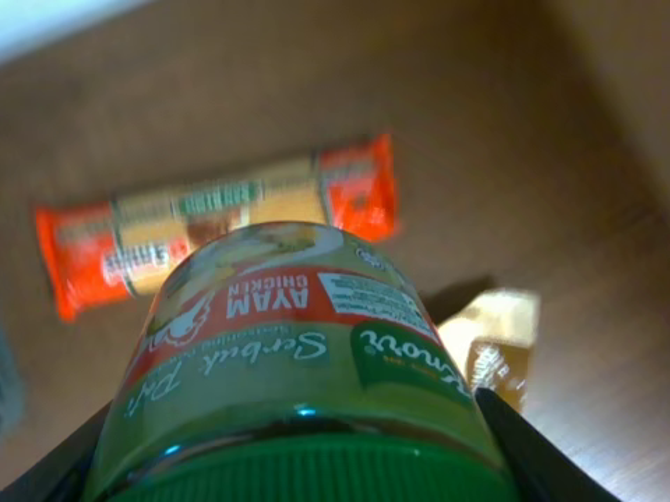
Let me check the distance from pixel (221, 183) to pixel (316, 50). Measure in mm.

Just about 168 mm.

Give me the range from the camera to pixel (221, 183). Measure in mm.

Looks like 398 mm.

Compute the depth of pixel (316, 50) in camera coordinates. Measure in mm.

Around 446 mm.

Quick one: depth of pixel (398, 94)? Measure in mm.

Roughly 448 mm from the viewpoint.

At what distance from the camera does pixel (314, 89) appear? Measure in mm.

Roughly 441 mm.

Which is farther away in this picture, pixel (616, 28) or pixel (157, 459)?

My answer is pixel (616, 28).

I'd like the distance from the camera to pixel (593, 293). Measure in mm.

Depth: 441 mm.

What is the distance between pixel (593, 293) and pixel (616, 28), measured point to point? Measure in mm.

Roughly 244 mm in a straight line.

